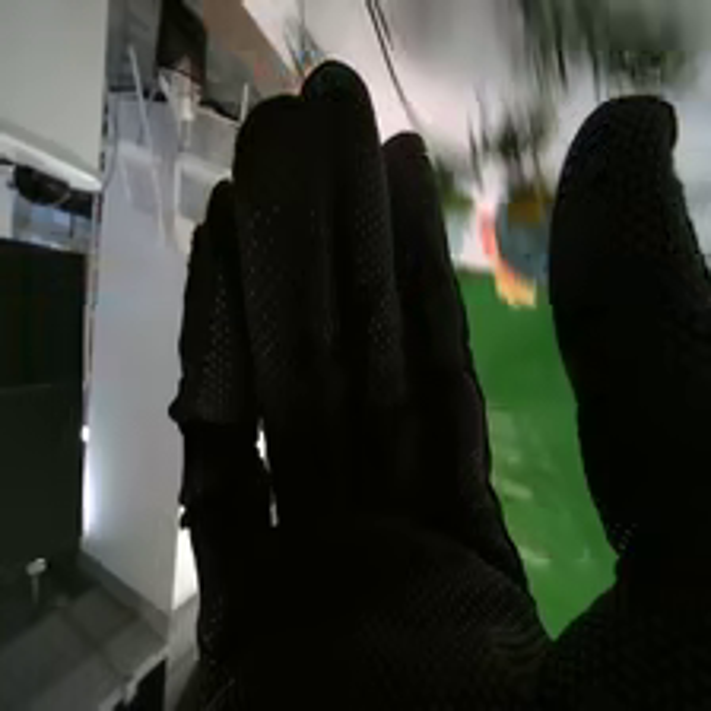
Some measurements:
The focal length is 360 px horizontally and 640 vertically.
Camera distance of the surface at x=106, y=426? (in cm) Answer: ~302.4 centimetres
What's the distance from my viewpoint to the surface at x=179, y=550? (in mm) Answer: ~2958 millimetres
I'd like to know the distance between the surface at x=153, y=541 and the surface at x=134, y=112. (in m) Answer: ~1.911 metres
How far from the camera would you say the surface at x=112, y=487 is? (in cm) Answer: ~303.1 centimetres
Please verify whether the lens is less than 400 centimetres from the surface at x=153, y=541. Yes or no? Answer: Yes
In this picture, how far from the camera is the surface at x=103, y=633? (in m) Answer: ~2.870 metres
